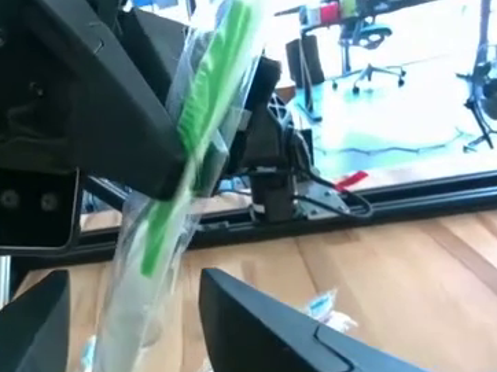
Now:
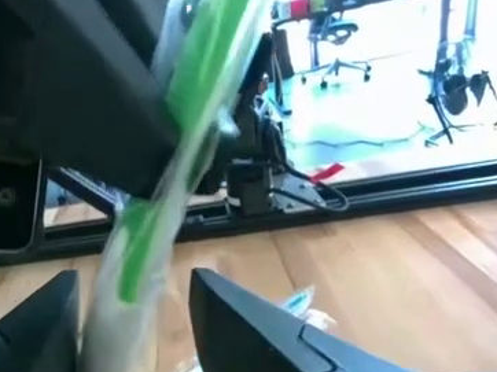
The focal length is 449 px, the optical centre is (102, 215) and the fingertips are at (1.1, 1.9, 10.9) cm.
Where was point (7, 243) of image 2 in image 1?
[49, 242]
